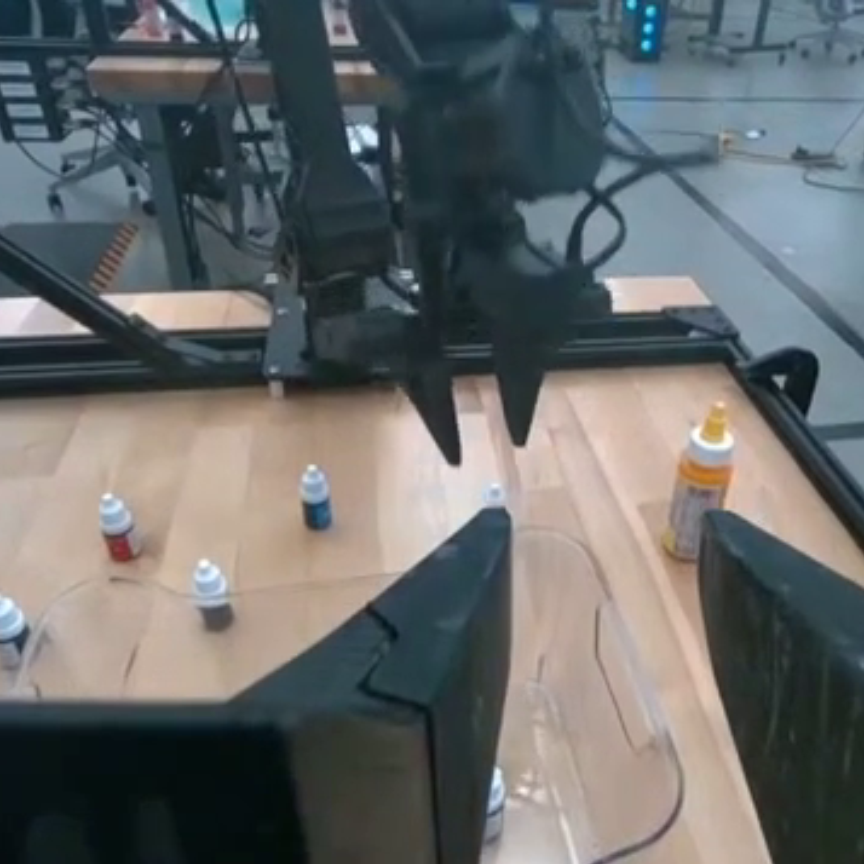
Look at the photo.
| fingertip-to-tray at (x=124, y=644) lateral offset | left by 25 cm |
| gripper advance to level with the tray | 29 cm |
